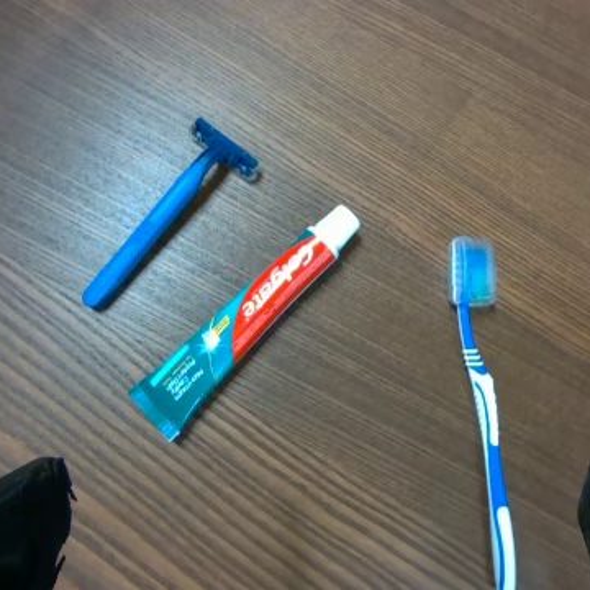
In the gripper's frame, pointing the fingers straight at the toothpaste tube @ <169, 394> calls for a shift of 7.8 centimeters to the left and 8.6 centimeters down.
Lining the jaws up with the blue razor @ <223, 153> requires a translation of 5.5 centimeters to the left and 1.7 centimeters up.
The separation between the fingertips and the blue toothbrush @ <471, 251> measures 21.2 centimeters.
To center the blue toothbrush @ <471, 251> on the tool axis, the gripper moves 7.6 centimeters to the right and 3.1 centimeters down.
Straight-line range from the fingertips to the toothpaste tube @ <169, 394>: 18.3 centimeters.
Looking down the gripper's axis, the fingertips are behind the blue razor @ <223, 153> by 21.4 centimeters.
